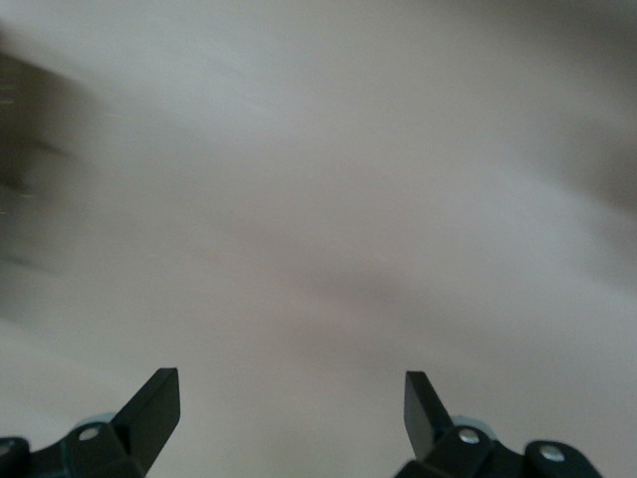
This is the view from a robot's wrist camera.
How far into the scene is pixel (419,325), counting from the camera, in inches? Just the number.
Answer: 22.1
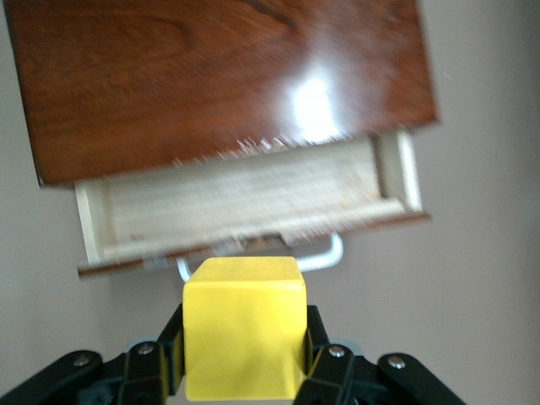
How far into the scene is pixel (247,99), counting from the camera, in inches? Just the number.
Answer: 11.1
